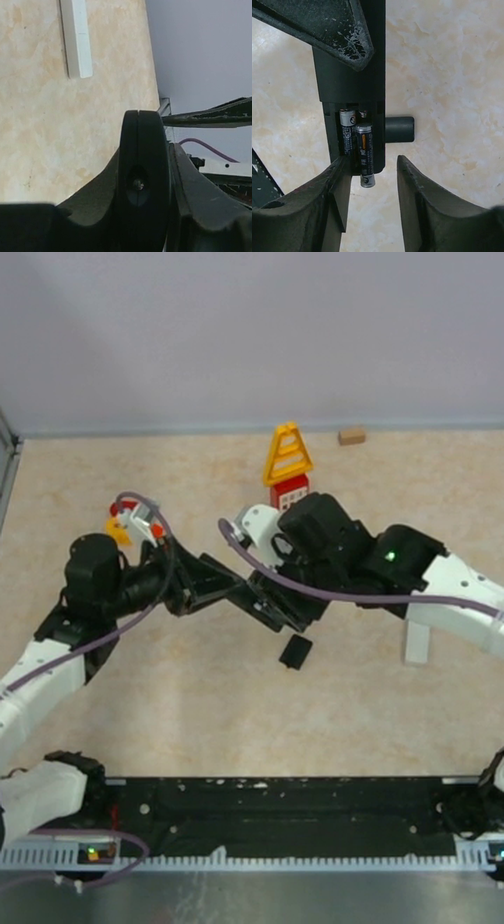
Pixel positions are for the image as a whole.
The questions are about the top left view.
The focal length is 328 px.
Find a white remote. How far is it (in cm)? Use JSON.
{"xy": [75, 22], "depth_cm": 44.4}
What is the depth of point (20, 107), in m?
0.372
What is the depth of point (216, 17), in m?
0.773
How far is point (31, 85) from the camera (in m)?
0.389
